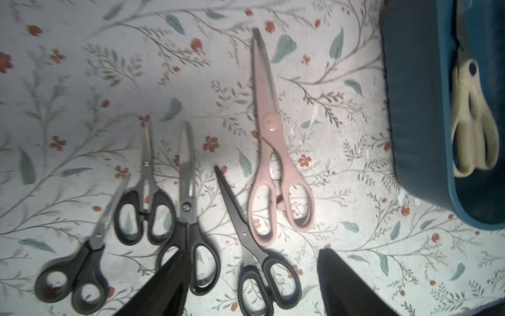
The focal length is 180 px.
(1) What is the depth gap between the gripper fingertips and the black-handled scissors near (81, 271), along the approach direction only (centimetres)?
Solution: 4.6 centimetres
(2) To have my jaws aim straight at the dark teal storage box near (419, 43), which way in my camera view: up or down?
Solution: up
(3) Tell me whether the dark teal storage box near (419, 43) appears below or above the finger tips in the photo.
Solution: above
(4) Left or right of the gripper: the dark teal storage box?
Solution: right
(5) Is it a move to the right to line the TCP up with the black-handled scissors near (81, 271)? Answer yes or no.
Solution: no
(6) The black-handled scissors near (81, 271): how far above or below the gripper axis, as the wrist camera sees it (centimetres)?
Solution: down: 8.5 centimetres
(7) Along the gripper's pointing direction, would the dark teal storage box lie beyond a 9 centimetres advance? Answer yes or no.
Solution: yes
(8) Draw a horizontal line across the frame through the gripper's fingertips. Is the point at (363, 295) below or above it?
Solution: below
